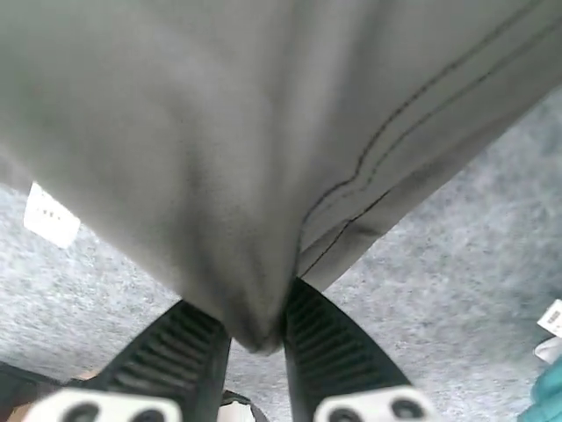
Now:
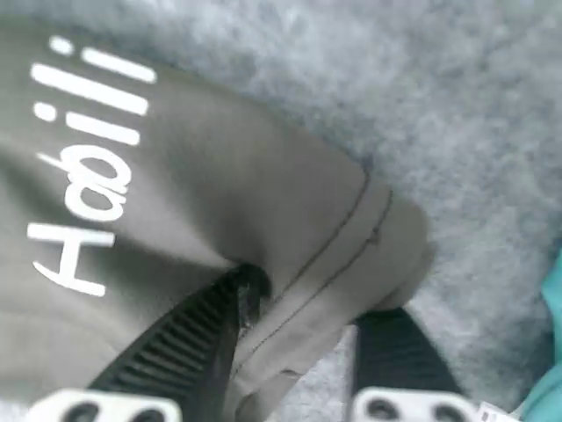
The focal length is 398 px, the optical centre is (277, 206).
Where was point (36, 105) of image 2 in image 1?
out of view
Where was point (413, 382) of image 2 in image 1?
on the gripper
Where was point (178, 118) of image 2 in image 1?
out of view
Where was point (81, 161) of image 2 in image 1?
out of view
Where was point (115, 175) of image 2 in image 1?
out of view
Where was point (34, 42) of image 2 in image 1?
out of view
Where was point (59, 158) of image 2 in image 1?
out of view
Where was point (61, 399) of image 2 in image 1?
on the gripper
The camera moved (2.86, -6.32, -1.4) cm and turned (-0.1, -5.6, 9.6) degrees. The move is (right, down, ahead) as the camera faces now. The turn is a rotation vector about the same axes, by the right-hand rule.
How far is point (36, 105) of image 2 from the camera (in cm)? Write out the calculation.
Same point in image 1: out of view, so can't triangulate
Depth by eye ~ 10.6 cm
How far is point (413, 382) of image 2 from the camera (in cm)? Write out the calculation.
Same point in image 1: it moves with the camera, so can't triangulate
Depth by eye ~ 8.2 cm
